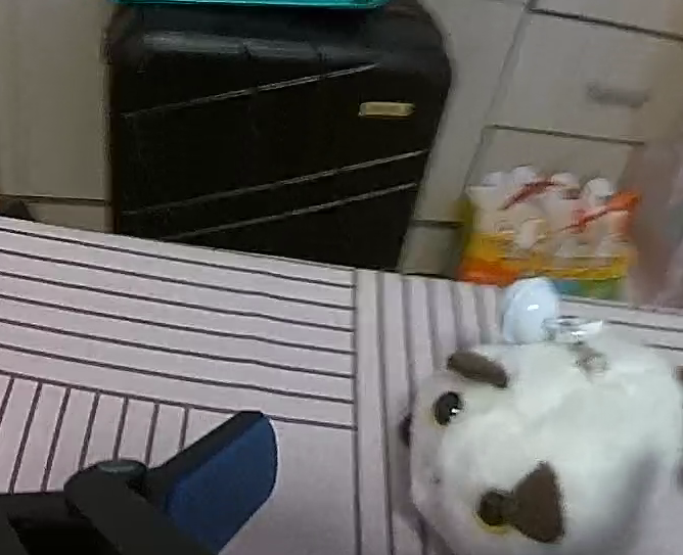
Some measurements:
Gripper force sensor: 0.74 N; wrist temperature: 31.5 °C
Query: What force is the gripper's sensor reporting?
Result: 0.74 N
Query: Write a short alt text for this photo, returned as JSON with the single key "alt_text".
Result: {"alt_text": "A white plush toy with brown ears on a pink striped sheet, with a black suitcase behind it"}
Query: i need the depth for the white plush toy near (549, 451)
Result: Approximately 182 millimetres
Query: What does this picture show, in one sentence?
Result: A gripper reaches over a pink striped sheet where a white plush toy lies, with a dark suitcase, pale cabinets and a colourful package in the background.
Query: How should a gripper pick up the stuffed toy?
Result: Grip its soft body gently and avoid pulling on the ears or eyes.
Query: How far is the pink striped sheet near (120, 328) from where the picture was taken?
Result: Approximately 263 millimetres
